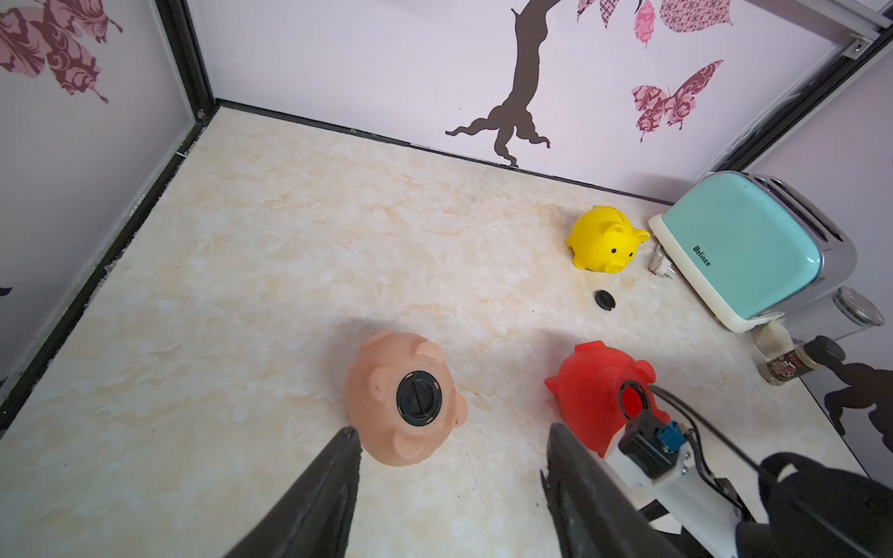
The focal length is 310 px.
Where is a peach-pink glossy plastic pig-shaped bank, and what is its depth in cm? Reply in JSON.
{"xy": [406, 398], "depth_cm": 28.0}
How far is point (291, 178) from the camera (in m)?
0.51
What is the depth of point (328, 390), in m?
0.35
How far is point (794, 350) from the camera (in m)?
0.53
